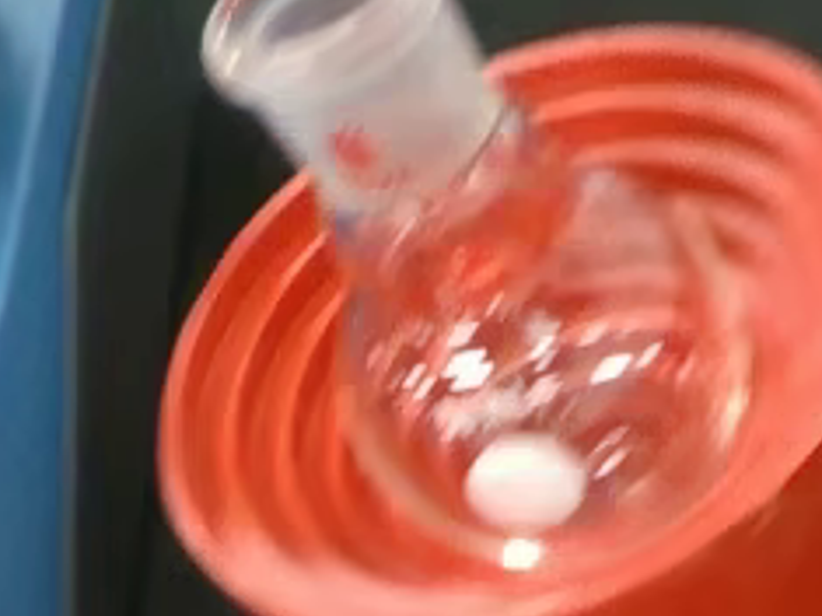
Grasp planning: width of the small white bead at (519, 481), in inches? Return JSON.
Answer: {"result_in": 0.5}
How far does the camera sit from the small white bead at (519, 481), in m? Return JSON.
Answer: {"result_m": 0.237}
